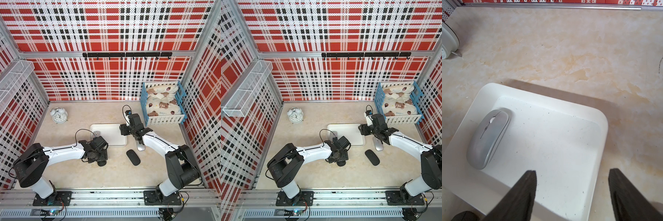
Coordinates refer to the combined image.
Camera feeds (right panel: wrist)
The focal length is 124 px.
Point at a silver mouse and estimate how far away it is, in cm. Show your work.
Location: (488, 137)
Opposite edges: (474, 132), (498, 144)
Apparent size = √((498 − 474)² + (144 − 132)²) = 27 px
Physical size ≈ 5.3 cm
Distance from the camera = focal length × physical size ÷ apparent size = 124 × 5.3 ÷ 27 = 24.3 cm
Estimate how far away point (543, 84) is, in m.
0.290
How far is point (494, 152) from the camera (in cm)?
24.7
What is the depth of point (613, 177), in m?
0.087
